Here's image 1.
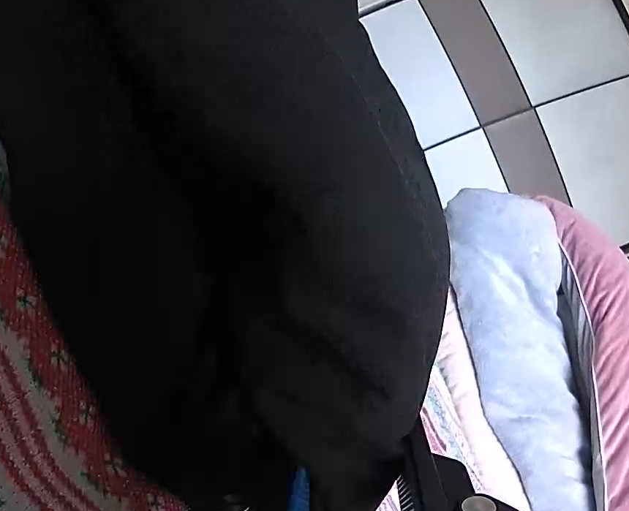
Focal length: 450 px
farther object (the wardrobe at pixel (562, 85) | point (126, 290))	wardrobe at pixel (562, 85)
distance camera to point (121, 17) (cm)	7.8
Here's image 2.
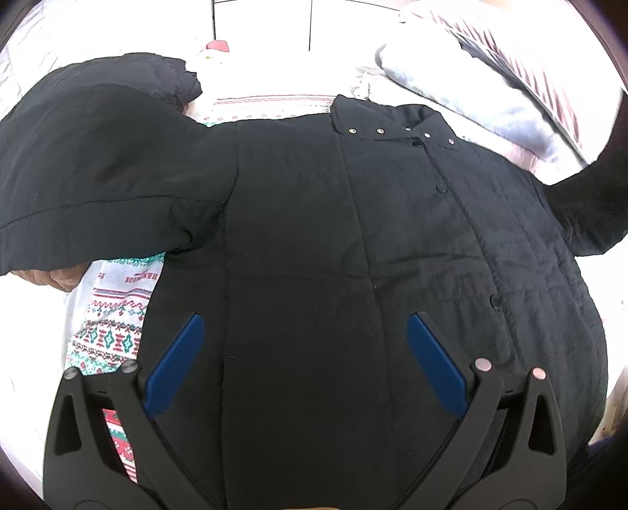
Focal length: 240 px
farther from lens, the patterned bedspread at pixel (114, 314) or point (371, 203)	point (371, 203)
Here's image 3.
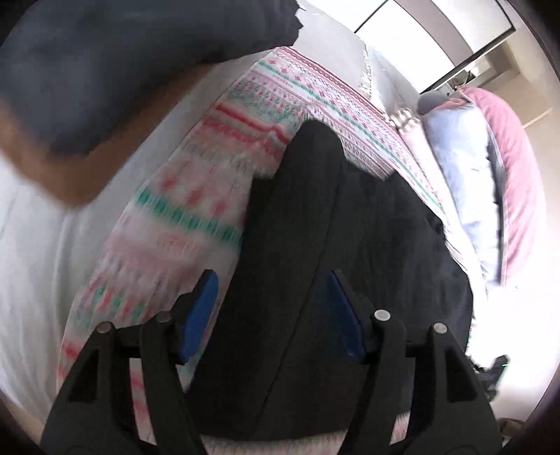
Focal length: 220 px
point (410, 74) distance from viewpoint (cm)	127.8
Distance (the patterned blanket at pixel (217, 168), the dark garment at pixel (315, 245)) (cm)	11.7
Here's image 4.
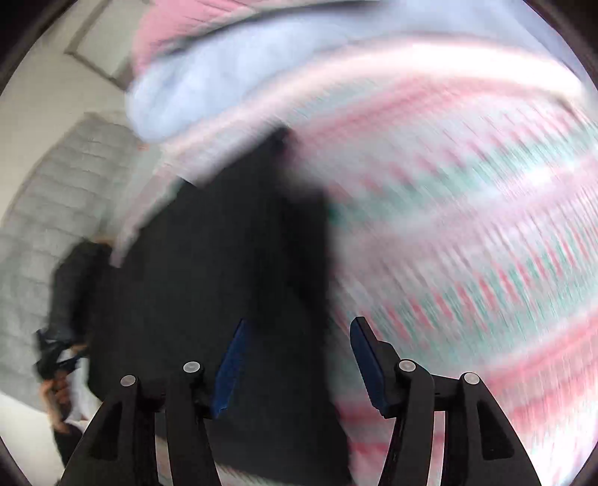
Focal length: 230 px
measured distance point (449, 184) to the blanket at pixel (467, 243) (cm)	5.6
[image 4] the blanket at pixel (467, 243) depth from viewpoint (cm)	14.1
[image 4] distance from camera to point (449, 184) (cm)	16.0
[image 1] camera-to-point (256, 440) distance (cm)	9.5
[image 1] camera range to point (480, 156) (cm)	209.1
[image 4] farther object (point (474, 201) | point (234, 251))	point (234, 251)
